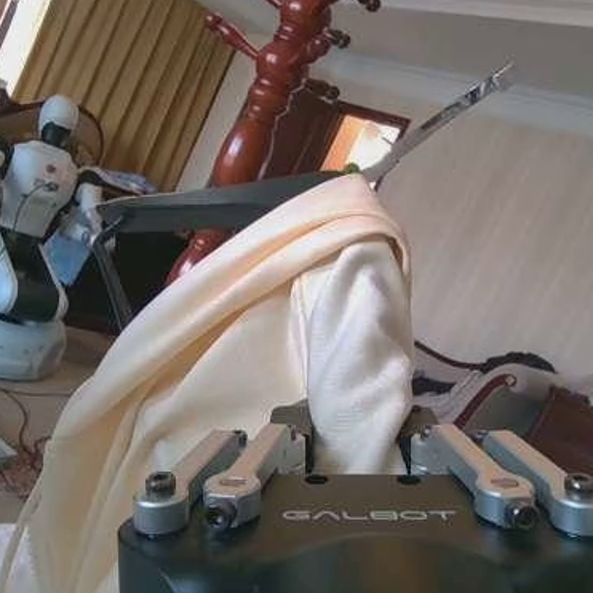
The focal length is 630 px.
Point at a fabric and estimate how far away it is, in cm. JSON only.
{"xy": [123, 43], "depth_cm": 502.8}
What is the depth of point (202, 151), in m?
5.43
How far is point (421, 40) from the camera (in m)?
4.26
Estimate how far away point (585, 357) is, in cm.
358.8
